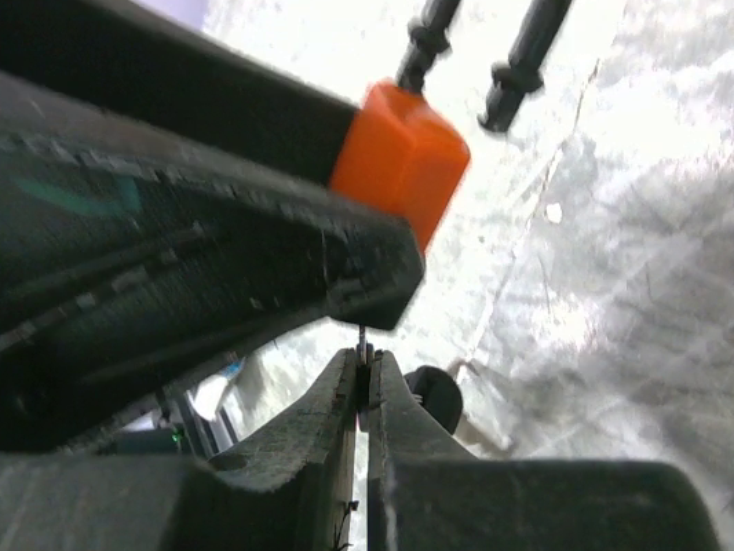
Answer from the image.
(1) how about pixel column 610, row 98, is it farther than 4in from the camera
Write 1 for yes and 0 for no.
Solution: 1
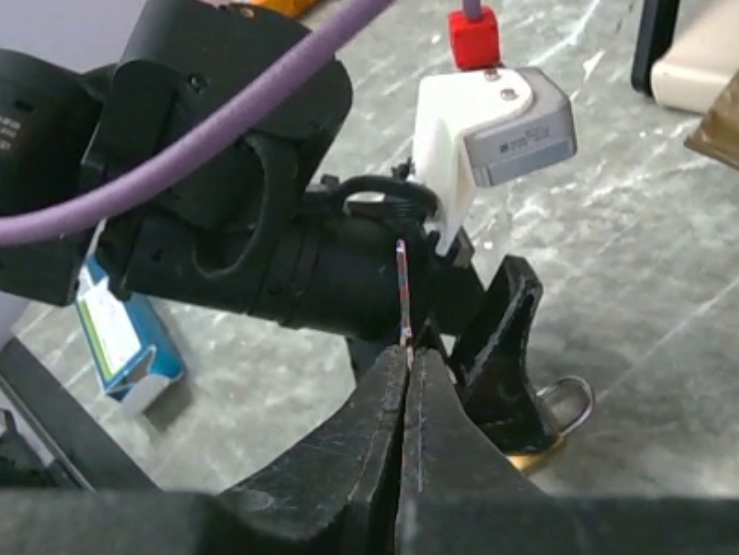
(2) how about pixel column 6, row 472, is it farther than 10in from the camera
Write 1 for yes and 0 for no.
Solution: 1
